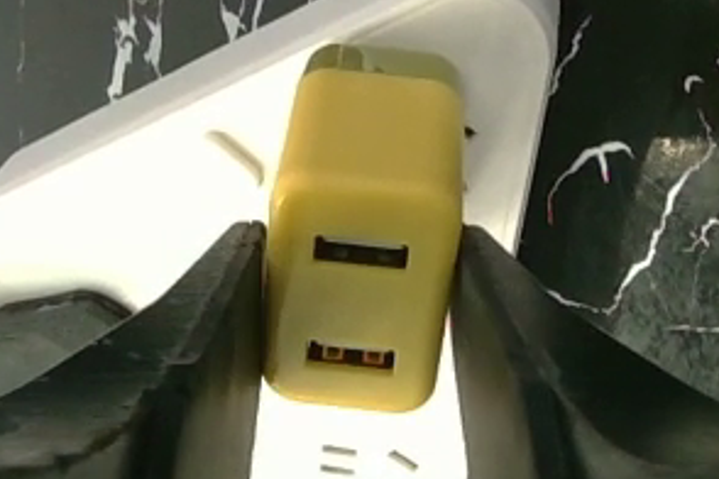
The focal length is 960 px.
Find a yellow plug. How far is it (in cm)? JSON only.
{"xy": [365, 199], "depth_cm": 12.7}
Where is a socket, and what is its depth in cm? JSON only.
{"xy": [116, 199], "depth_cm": 18.6}
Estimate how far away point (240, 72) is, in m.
0.17
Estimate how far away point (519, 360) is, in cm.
9.0
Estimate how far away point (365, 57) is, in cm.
15.6
